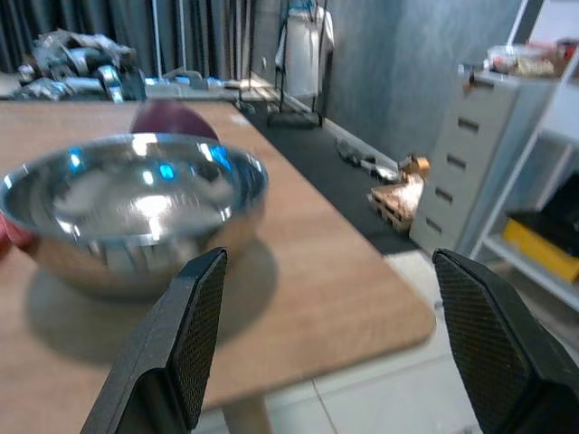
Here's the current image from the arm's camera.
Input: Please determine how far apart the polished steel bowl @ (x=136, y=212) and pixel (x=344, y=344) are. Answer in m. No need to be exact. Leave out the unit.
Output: 0.17
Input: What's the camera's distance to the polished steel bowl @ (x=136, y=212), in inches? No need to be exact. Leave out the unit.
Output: 10
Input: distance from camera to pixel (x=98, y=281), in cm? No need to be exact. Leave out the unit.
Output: 20
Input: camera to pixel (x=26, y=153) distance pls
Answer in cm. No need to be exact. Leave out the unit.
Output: 43
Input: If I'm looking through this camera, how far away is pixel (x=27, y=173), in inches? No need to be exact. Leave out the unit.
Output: 9
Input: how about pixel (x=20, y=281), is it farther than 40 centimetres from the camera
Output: no
